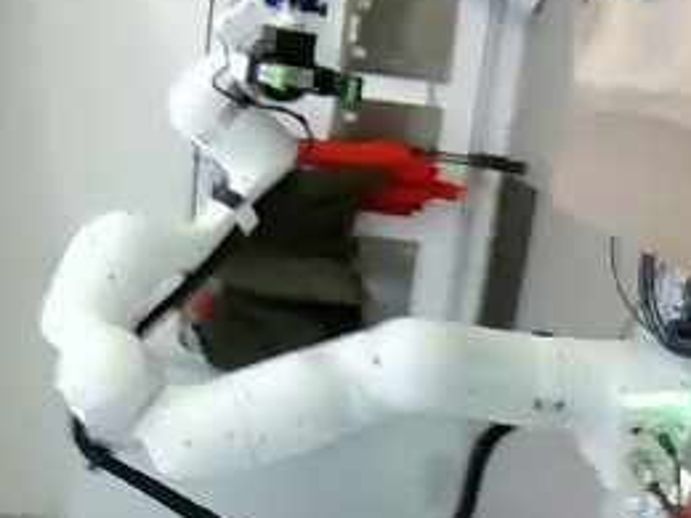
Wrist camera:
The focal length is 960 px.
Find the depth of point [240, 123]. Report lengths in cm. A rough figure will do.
117 cm.
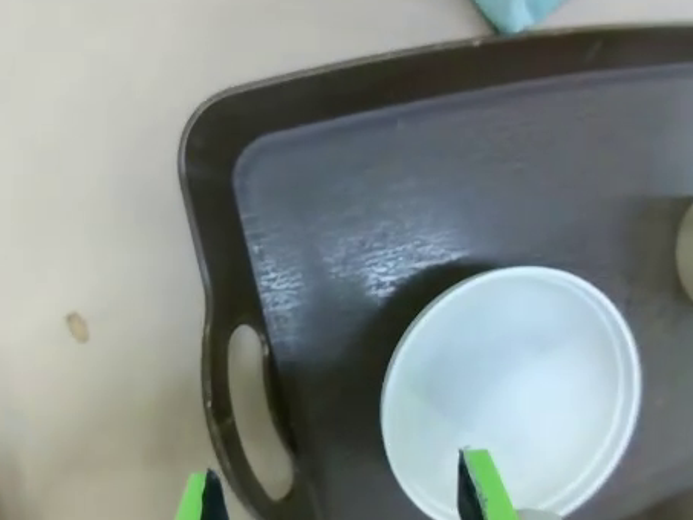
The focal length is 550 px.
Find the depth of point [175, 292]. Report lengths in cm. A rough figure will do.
24 cm.
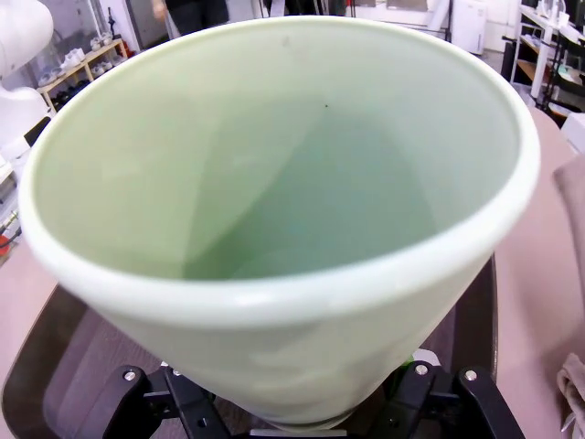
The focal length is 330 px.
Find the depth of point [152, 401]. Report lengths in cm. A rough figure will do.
9 cm.
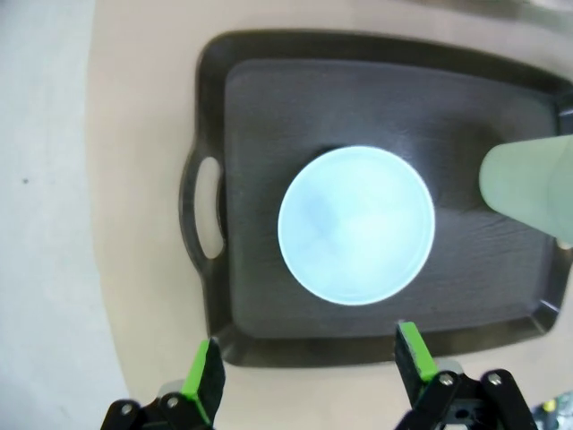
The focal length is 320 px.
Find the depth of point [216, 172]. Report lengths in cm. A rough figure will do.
27 cm.
